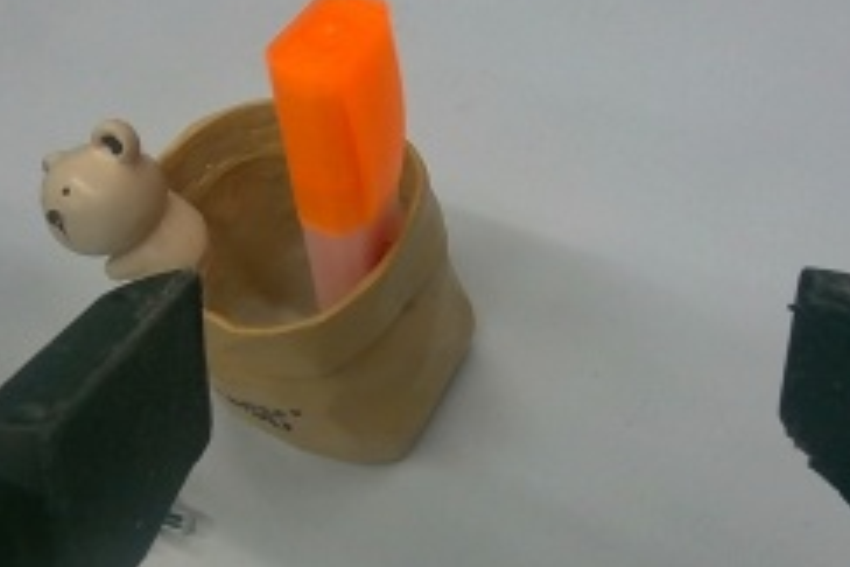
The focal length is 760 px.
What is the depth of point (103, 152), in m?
0.159
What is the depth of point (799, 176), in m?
0.243
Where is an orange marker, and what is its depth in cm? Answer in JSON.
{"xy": [330, 54], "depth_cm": 12.1}
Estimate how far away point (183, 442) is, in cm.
8.9
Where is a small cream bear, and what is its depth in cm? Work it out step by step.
Pixel: (120, 218)
Endpoints: (71, 251), (162, 180)
Size in the image = sqrt((162 - 71)**2 + (251 - 180)**2) = 115 px
Physical size ~ 2.4 cm
Distance = focal length * physical size / size in the image = 760 * 2.4 / 115 = 15.9 cm
